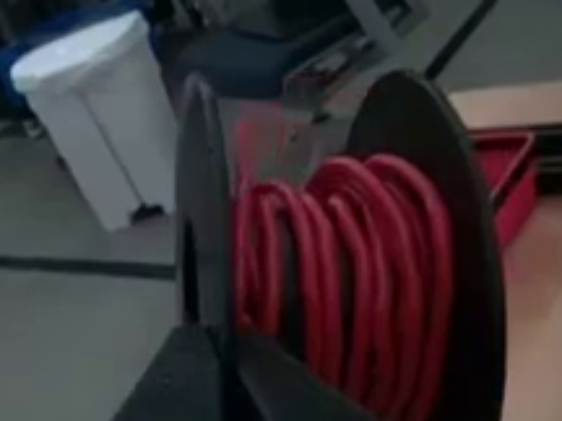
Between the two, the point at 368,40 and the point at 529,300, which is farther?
the point at 368,40

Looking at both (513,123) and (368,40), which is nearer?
(513,123)

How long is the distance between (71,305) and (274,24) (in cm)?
98.9

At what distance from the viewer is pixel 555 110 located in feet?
2.430

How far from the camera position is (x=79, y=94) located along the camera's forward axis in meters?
2.470

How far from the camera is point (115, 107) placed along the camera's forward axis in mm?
2504

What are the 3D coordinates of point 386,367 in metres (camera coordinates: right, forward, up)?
(0.015, 0.126, -0.023)

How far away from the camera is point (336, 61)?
82.83 inches

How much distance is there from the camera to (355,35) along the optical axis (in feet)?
6.870

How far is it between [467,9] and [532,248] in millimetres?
2747

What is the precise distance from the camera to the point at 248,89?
6.828ft

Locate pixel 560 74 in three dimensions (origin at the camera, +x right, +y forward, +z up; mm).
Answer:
(774, 2508, 384)

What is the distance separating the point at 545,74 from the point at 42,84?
145.9 cm

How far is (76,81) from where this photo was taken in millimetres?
2439

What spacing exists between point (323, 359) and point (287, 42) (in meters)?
2.015

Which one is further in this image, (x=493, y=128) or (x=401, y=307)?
(x=493, y=128)

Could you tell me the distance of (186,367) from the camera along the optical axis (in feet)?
0.297

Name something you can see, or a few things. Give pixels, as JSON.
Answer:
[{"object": "red cord", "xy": [347, 281]}]
